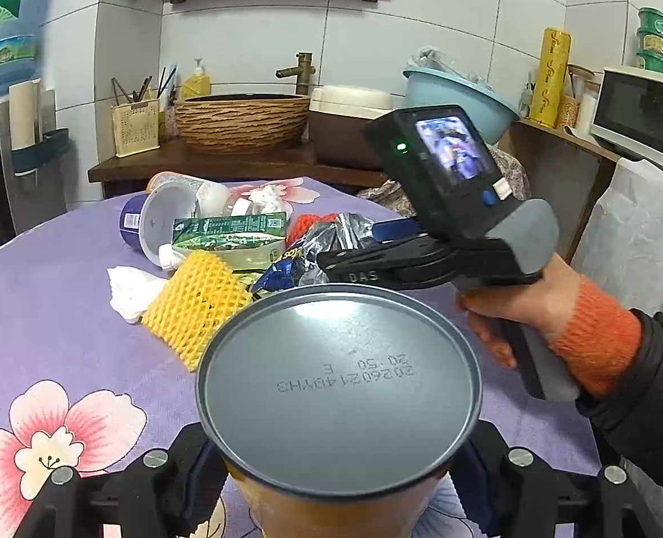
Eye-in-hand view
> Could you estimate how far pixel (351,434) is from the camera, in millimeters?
68 millimeters.
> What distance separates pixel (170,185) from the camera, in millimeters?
332 millimeters.
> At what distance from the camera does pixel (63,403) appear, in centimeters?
19 centimeters.
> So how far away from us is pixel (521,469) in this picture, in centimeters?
6 centimeters.
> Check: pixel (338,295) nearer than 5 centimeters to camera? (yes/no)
No.
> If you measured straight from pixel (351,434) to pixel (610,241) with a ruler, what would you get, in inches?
30 inches.
